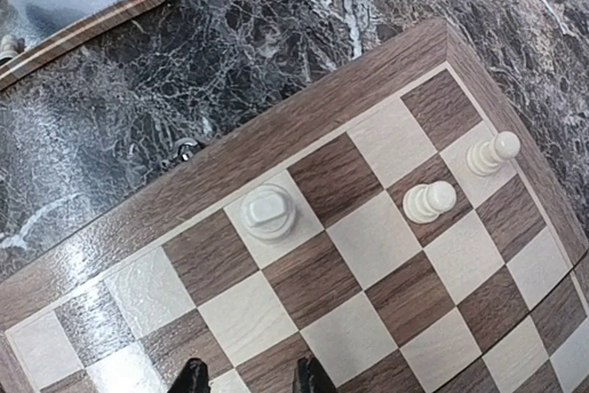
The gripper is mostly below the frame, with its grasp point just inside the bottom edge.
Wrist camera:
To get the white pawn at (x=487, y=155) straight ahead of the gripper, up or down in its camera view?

Up.

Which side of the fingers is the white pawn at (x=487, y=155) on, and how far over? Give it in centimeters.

Right by 9.8cm.

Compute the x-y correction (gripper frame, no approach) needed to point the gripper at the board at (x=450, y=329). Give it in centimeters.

Right by 8.4cm; down by 3.4cm.

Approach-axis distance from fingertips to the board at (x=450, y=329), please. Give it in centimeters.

4.0cm.

